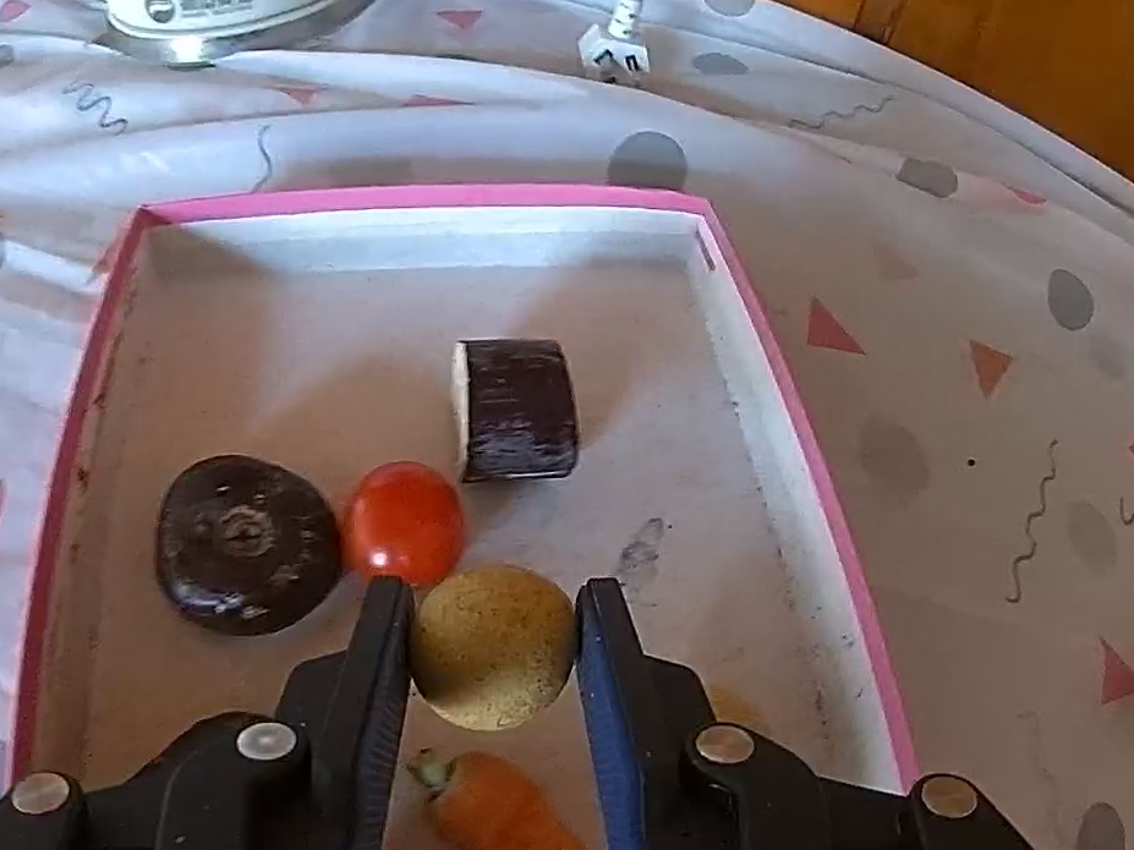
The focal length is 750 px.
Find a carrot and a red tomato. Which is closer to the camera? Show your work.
Carrot: pixel (485, 804), depth ≈ 13.5 cm
Red tomato: pixel (404, 528), depth ≈ 16.6 cm
Compare the depths: 13.5 < 16.6
Closer to the camera: carrot
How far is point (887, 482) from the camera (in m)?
0.218
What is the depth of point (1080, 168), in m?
0.343
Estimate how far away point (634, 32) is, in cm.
31.1
